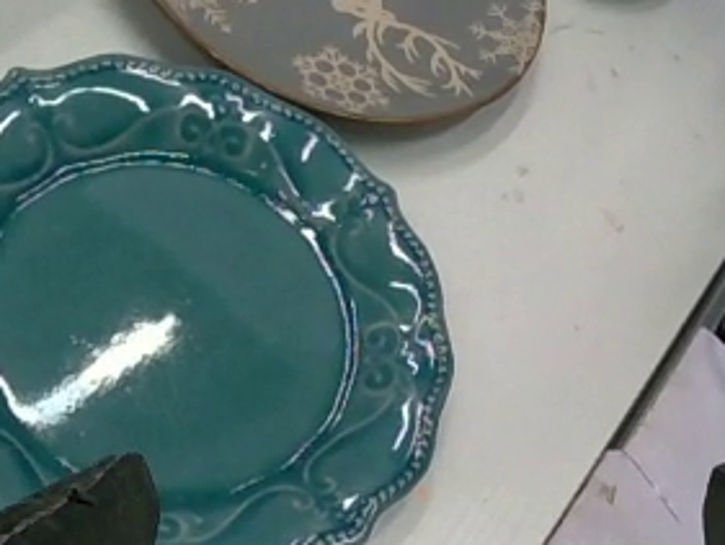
**How much distance separates the camera from pixel (687, 362)? Tell me briefly.**
Looking through the camera, pixel (687, 362) is about 0.466 m away.

**Work out how far pixel (205, 450) is from pixel (347, 254). Tell me briefly.**
Taking depth into account, pixel (205, 450) and pixel (347, 254) are 0.099 m apart.

**How far are pixel (705, 37) and pixel (176, 290) from each other? Tell me briefly.**
The Euclidean distance from pixel (705, 37) to pixel (176, 290) measures 0.368 m.

